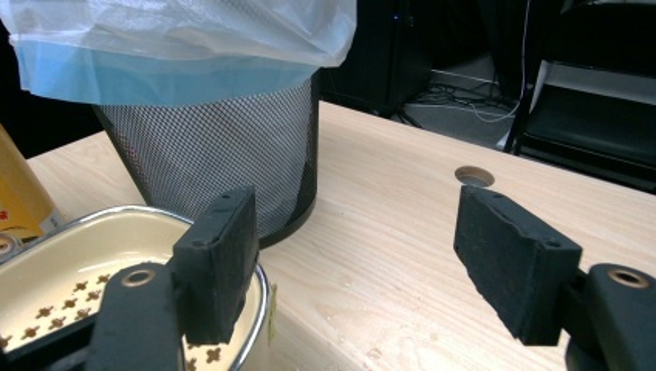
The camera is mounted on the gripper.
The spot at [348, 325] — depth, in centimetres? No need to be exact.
28cm.
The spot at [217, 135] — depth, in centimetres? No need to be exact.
27cm.
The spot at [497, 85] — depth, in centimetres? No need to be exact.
209cm.
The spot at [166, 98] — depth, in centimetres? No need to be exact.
20cm.
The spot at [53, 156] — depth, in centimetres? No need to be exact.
51cm.
